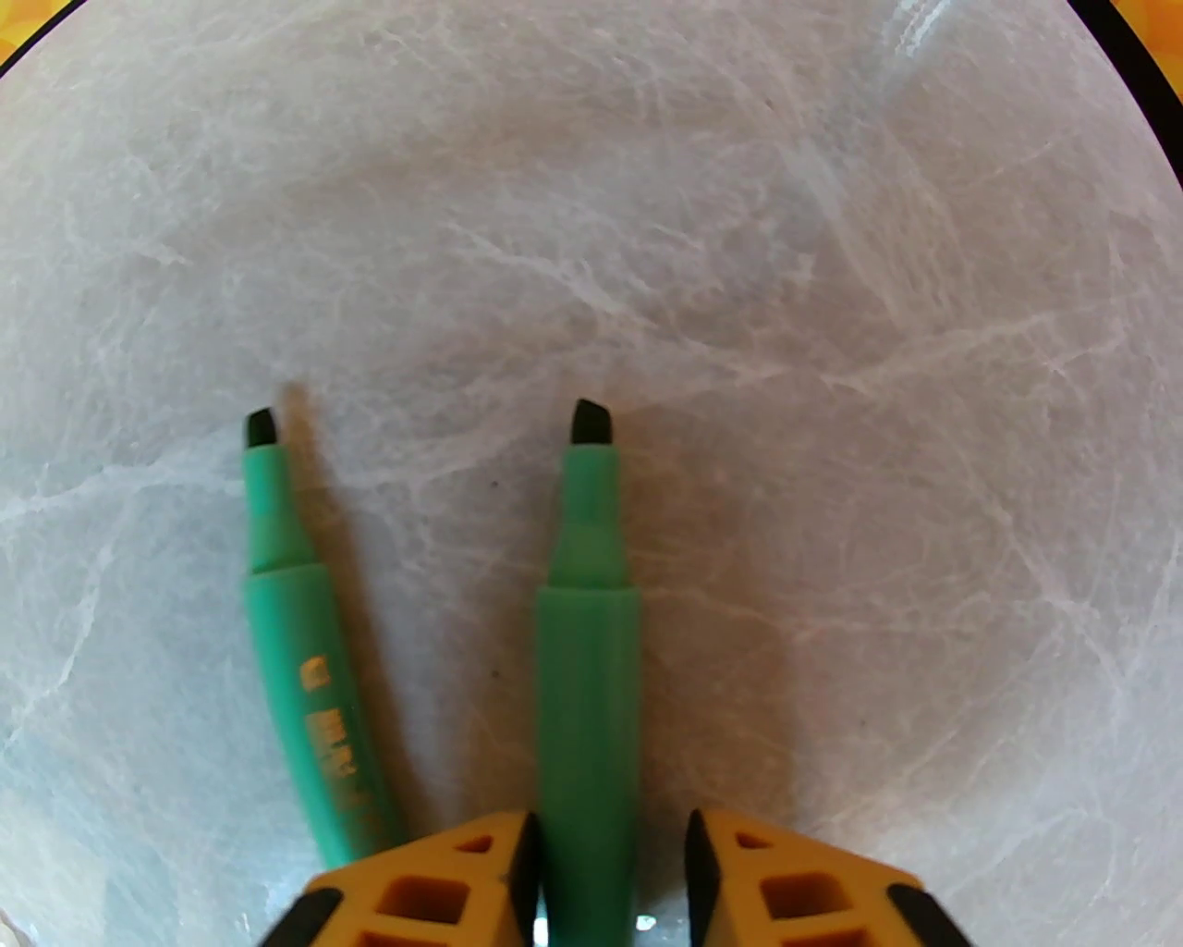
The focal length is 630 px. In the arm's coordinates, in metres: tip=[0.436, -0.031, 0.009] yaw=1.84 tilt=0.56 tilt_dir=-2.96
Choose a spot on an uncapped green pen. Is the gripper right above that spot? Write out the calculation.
Uncapped green pen: pixel (585, 648)
Where the gripper would land: (613, 819)
Offset right in the image ≈ -0.004 m
Offset up in the image ≈ 0.030 m
Image right, in the arm's axes = (cos(yaw), sin(yaw)) = (cos(1.84), sin(1.84)) = (-0.266, 0.964)
Image up, in the arm's axes = (-sin(yaw), cos(yaw)) = (-0.964, -0.266)
Move = offset right * image right + offset up * image up = -0.004 * (-0.266, 0.964) + 0.030 * (-0.964, -0.266) = (-0.028, -0.012) m
Target = tip + move = (0.436, -0.031) + (-0.028, -0.012) = (0.408, -0.043) m
Length of the move = sqrt((-0.028)^2 + (-0.012)^2) = 0.030 m
Lined up (within 0.02 m)? 0.030 >= 0.02, so no
